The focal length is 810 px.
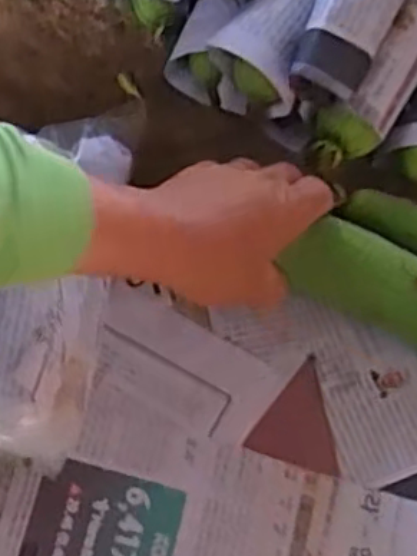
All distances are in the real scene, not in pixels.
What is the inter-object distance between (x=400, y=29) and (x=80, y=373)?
310mm

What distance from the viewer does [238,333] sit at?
575 mm

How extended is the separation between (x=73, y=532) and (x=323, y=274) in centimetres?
23.3

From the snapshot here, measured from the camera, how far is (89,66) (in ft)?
2.063

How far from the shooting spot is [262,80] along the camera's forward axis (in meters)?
0.567

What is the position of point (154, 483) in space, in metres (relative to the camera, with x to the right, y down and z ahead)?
(-0.037, 0.137, 0.538)

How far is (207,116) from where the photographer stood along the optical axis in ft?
2.032

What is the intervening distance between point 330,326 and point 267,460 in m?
0.105

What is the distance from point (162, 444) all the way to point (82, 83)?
285 millimetres

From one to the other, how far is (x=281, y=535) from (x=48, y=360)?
0.197 m

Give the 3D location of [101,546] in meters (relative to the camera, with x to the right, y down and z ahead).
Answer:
(-0.070, 0.175, 0.522)

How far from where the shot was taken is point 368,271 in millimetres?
536

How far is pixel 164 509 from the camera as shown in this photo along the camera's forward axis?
0.533 m

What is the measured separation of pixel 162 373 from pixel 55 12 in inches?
11.90

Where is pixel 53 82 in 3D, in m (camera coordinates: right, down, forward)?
(-0.121, -0.152, 0.626)

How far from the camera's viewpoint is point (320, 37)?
1.770 ft

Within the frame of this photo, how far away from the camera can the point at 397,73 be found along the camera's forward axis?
562mm

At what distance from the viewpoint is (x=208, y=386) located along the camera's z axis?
0.562 metres
